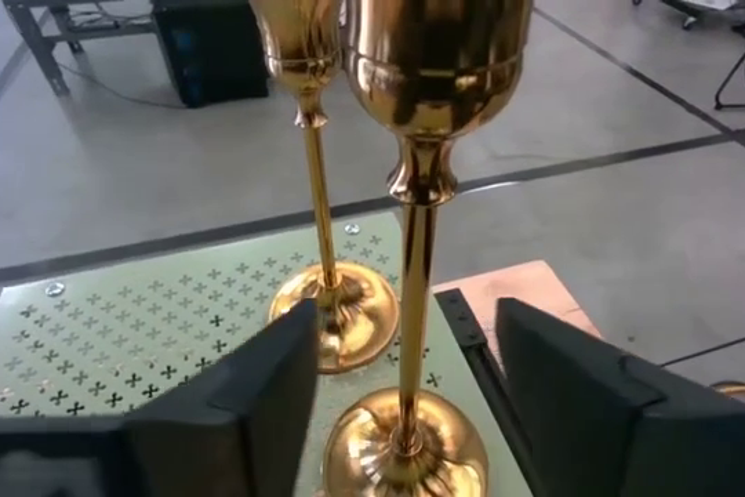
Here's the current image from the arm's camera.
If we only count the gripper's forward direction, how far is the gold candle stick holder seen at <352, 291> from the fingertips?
About 11.2 centimetres, forward only.
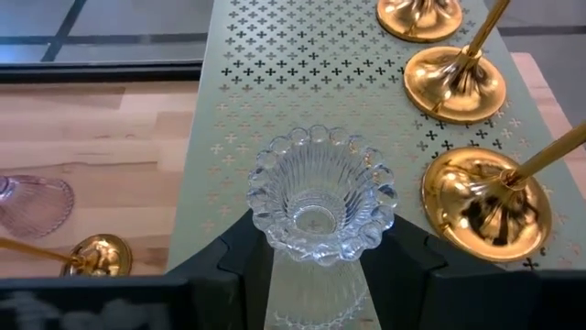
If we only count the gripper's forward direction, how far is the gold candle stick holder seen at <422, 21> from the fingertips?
About 15.9 centimetres, forward only.
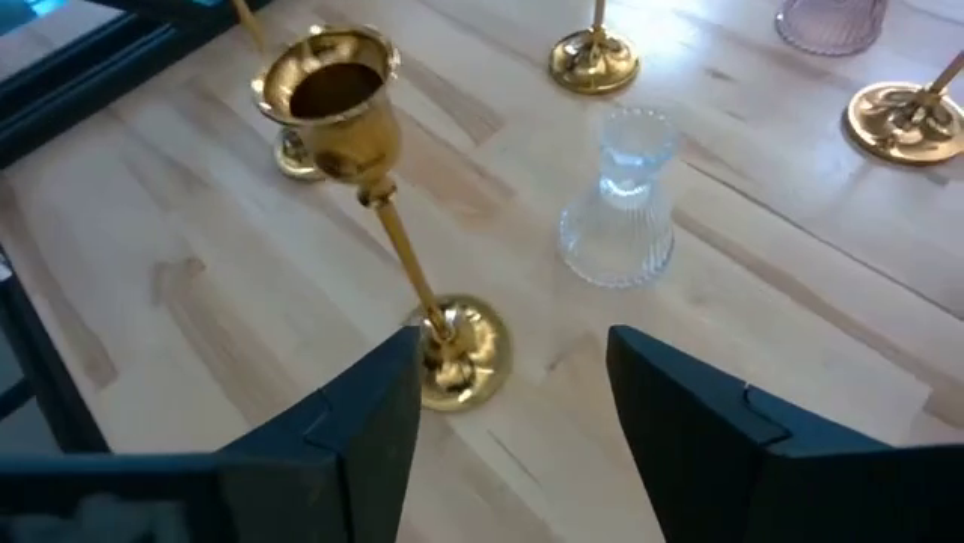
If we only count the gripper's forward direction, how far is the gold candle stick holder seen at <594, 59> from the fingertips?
About 28.9 centimetres, forward only.
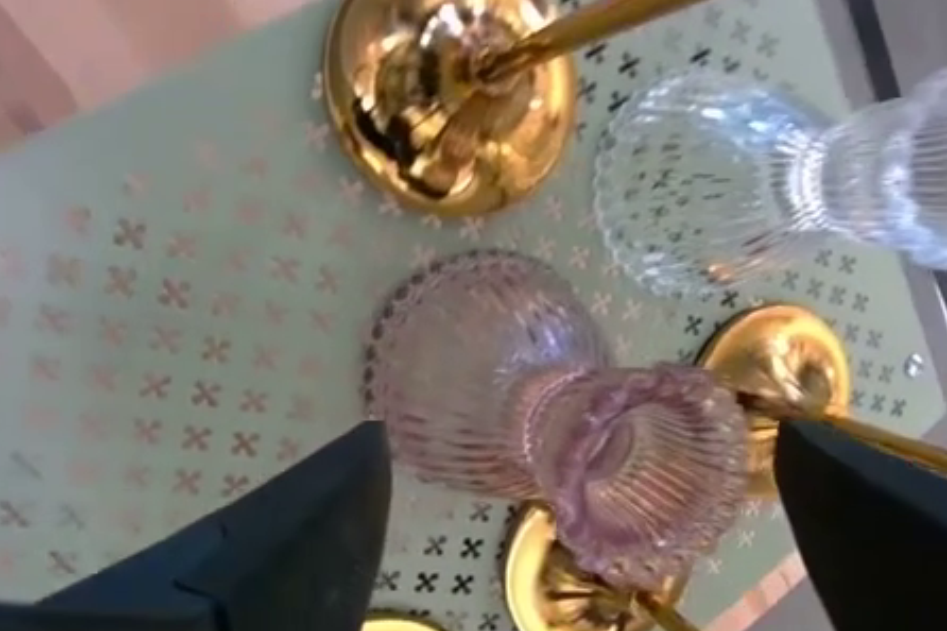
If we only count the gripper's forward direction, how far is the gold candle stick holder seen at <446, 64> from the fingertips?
About 7.3 centimetres, forward only.
